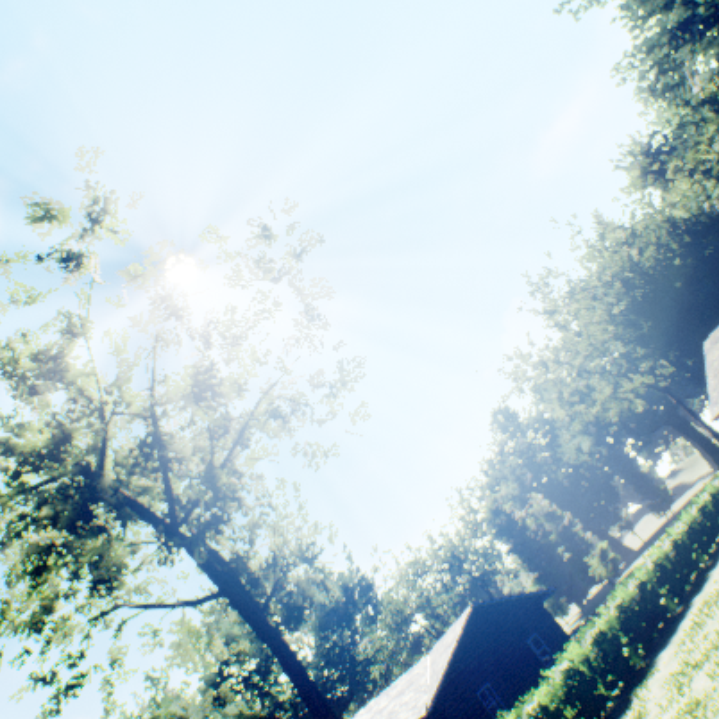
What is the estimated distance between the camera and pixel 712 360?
2044 cm

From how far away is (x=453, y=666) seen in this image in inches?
1242

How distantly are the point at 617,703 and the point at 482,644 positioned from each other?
9818 millimetres

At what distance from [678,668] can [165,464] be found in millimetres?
18889

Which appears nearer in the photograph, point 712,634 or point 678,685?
point 678,685

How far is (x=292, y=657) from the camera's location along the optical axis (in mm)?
19262

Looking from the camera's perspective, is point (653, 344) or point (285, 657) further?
point (653, 344)

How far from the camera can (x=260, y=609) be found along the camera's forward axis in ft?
67.6

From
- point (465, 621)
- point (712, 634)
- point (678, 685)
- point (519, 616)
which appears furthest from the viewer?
point (519, 616)

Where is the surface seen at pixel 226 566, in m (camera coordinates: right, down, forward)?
(-4.28, 6.49, 19.97)

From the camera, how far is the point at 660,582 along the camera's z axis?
31184 mm

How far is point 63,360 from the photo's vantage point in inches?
676

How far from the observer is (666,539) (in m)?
33.6

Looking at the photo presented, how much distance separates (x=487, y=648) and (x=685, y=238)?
29012mm

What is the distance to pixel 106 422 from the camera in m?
18.8

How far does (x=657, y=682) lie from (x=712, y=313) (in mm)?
29985

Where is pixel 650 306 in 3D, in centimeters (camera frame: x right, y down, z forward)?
(2140, -415, 4083)

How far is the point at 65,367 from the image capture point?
55.9 feet

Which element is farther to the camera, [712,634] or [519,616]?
[519,616]

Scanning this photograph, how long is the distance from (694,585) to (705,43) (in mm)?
29811

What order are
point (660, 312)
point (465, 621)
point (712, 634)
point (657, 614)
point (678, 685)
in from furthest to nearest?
point (660, 312) > point (465, 621) > point (657, 614) > point (712, 634) > point (678, 685)

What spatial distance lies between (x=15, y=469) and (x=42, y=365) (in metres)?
3.27

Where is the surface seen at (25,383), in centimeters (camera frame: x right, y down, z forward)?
(-1007, 53, 1814)
